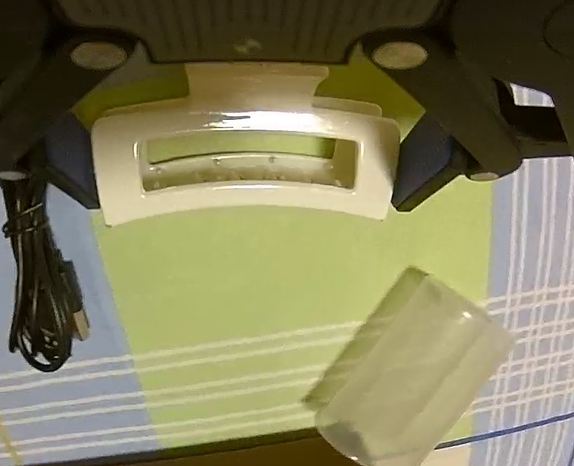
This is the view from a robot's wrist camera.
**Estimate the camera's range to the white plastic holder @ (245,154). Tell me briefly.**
Approximately 144 millimetres.

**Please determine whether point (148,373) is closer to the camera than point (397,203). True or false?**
false

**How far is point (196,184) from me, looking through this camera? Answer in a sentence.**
That's 136 millimetres.

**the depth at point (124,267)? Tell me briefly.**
Looks like 176 millimetres.

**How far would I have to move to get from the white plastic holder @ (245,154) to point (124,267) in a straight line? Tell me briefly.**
About 65 millimetres.

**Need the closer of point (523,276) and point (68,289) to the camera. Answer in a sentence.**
Pretty sure it's point (68,289).

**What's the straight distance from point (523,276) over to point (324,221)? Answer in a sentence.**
The distance is about 91 millimetres.

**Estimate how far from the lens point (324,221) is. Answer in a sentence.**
I'd estimate 183 millimetres.

